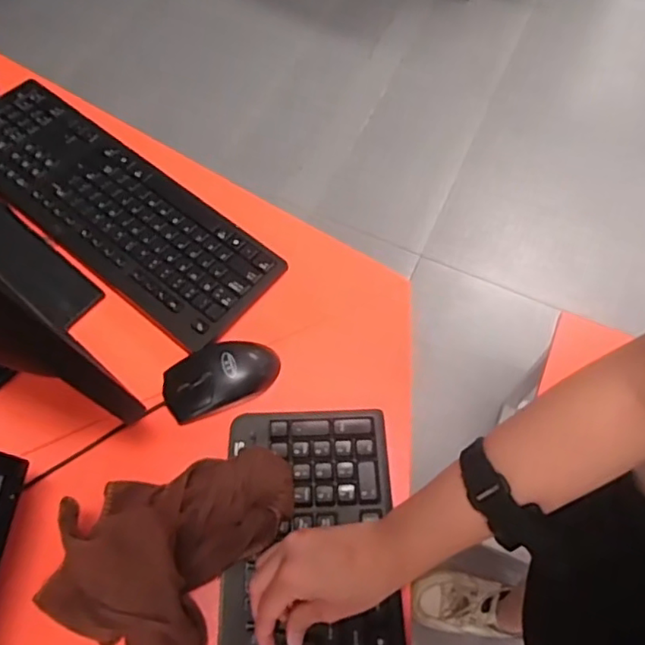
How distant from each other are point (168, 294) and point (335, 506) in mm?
265

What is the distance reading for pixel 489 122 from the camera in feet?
6.034

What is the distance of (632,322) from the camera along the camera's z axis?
1.516 metres

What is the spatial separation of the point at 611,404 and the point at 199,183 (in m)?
0.508

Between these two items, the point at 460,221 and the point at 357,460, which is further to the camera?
the point at 460,221

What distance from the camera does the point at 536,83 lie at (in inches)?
77.28

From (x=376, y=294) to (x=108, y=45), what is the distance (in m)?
1.859

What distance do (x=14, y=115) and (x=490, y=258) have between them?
1.212 meters

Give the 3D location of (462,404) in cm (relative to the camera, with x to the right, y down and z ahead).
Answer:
(33.2, 19.3, 142.4)

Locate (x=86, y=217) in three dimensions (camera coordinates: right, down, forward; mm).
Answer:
(-260, -116, 656)

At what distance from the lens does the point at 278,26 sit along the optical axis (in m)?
2.074

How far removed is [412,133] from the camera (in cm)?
180.0

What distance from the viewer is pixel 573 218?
5.510ft

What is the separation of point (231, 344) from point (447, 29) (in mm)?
1874

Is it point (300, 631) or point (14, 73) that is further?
point (14, 73)

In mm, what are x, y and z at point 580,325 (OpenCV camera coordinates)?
(434, 4, 999)

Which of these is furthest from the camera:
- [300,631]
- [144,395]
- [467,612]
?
[467,612]

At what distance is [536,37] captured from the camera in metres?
2.089

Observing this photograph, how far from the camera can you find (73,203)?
2.183 feet

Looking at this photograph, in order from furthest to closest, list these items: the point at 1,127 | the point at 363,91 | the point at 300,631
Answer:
the point at 363,91, the point at 1,127, the point at 300,631

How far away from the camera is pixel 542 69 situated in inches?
79.20

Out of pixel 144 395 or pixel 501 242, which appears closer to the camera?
pixel 144 395

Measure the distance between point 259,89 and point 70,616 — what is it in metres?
1.663
